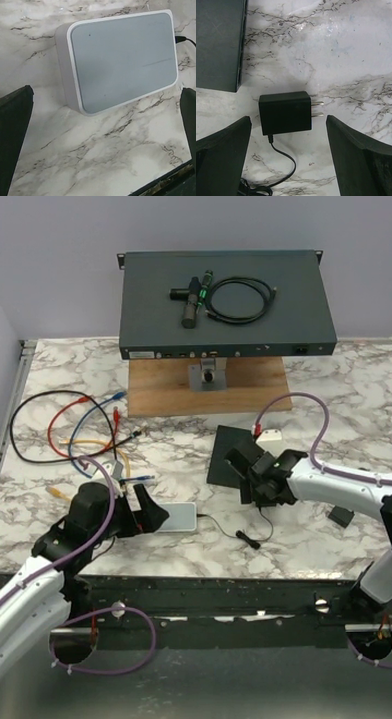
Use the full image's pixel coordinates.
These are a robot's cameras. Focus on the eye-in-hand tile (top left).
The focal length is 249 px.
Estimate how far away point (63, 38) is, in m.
0.17
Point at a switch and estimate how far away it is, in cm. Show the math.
Pixel: (122, 60)
Edge pixels: (111, 16), (126, 104)
Span in pixels = sqrt((126 - 111)**2 + (104 - 16)**2) = 89 px
Actual span ~ 6.9 cm
Depth = focal length * actual span / span in pixels = 249 * 6.9 / 89 = 19.3 cm
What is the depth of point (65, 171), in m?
0.19
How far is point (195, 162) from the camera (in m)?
0.12
